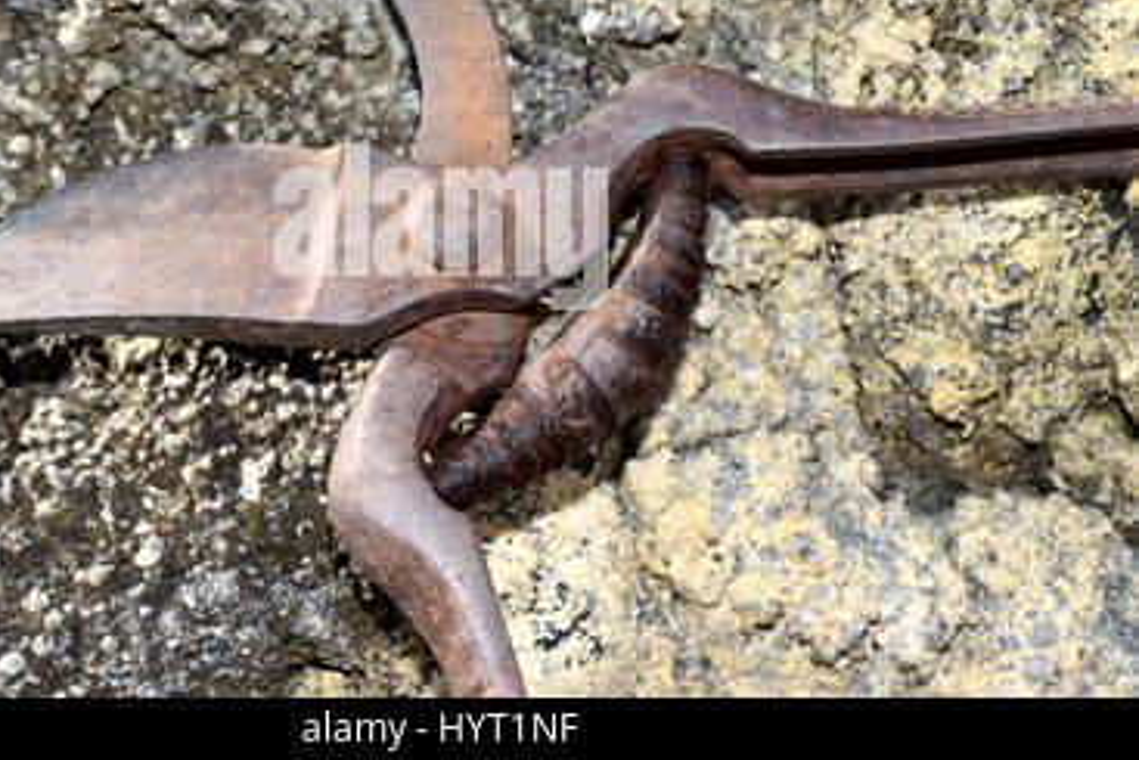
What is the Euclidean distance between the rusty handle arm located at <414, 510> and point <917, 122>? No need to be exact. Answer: 0.08 metres
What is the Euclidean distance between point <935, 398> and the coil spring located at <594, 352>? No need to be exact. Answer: 0.05 metres
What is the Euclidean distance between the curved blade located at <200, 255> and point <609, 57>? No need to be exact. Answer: 0.06 metres
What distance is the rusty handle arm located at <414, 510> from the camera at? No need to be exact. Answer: 0.35 metres
